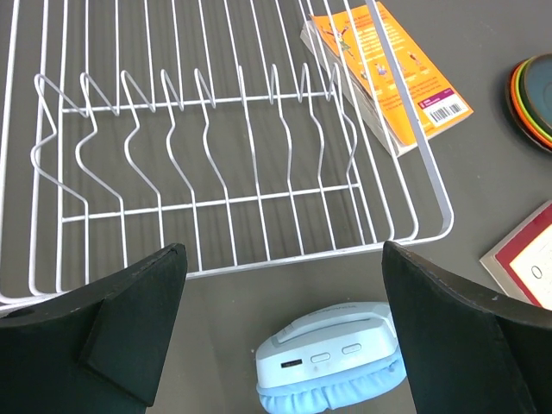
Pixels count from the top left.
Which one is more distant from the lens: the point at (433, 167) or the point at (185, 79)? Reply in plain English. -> Between the point at (433, 167) and the point at (185, 79), the one lying at greater depth is the point at (185, 79).
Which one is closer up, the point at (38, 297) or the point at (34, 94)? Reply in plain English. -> Weighing the point at (38, 297) against the point at (34, 94) for camera distance, the nearer is the point at (38, 297).
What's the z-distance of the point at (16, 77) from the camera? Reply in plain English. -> The image puts the point at (16, 77) at a depth of 33.9 cm.
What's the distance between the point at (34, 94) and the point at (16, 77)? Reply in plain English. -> The Euclidean distance from the point at (34, 94) to the point at (16, 77) measures 2.7 cm.
